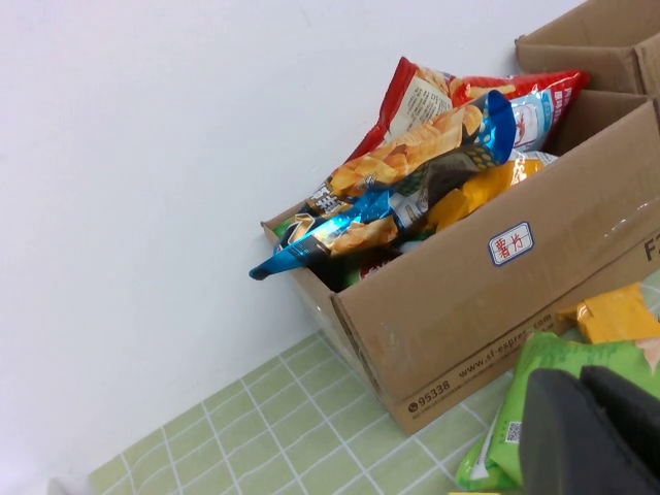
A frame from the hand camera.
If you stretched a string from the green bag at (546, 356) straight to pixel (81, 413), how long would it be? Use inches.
roughly 18.8 in
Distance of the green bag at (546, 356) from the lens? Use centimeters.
Depth: 45.1 cm.
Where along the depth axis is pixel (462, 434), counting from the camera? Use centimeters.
51.3 cm from the camera.
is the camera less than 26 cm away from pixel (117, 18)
no
